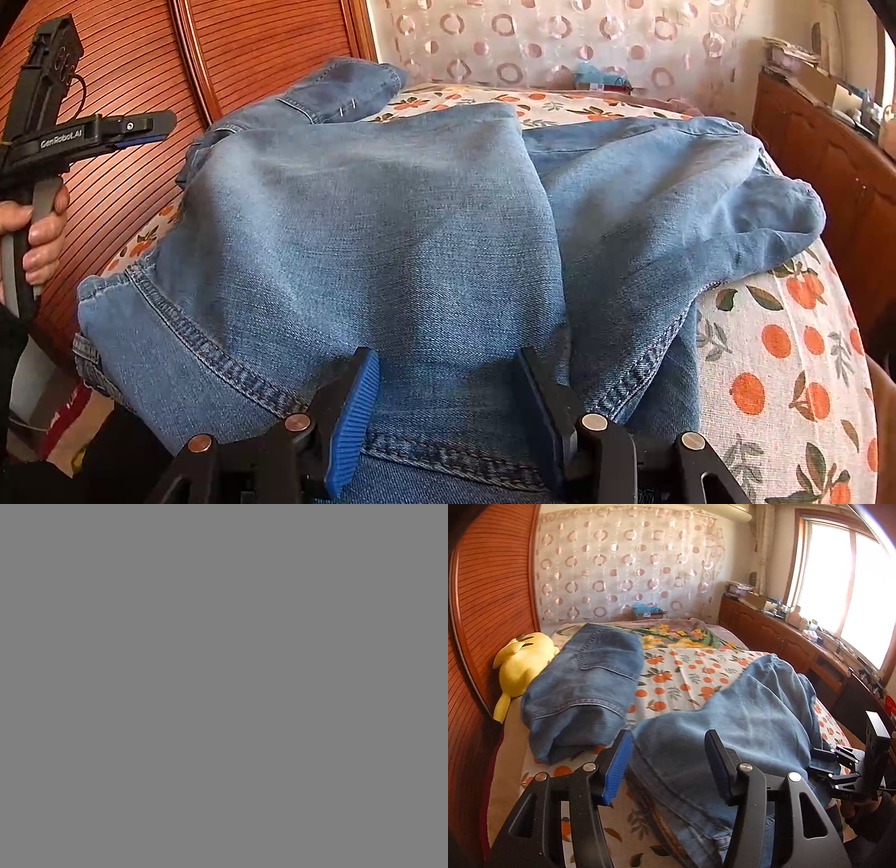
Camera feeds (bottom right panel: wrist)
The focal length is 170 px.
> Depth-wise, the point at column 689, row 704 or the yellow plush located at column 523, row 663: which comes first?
The point at column 689, row 704 is nearer the lens.
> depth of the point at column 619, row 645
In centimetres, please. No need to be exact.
Estimated at 31cm.
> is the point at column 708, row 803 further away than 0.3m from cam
no
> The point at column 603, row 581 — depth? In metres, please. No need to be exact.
1.50m from the camera.
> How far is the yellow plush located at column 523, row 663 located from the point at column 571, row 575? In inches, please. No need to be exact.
Looks like 61in.
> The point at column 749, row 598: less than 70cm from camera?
no
